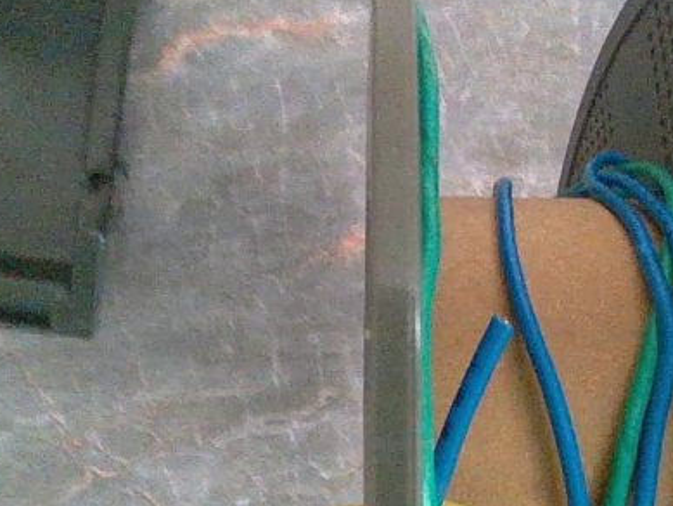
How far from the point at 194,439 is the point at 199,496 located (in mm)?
27

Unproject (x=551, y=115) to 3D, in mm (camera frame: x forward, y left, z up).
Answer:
(352, -113, 72)

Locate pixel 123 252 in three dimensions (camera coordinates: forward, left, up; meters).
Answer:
(0.299, 0.090, 0.000)

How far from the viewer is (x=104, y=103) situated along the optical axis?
0.220 meters

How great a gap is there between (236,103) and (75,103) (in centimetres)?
6.6

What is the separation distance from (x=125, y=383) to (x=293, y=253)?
0.303 ft

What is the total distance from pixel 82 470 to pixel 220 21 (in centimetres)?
20.3

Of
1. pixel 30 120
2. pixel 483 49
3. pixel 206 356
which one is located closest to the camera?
pixel 30 120

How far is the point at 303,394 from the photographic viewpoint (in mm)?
320

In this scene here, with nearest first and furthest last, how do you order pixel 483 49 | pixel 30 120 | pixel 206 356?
1. pixel 30 120
2. pixel 206 356
3. pixel 483 49

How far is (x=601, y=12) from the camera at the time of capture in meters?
0.360

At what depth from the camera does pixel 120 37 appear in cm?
22.2

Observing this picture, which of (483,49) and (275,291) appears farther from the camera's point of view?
(483,49)

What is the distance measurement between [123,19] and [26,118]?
0.088 metres

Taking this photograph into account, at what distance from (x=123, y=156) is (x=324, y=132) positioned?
0.089 meters

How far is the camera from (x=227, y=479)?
31.1 cm

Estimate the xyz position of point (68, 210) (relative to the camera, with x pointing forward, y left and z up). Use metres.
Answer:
(0.289, 0.109, 0.017)

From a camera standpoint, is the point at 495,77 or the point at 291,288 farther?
the point at 495,77

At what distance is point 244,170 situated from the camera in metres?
0.311

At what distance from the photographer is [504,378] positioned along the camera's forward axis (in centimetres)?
9.8

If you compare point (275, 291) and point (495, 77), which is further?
point (495, 77)

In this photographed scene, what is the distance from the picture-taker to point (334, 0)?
321mm

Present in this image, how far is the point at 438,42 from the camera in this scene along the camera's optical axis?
0.335 meters
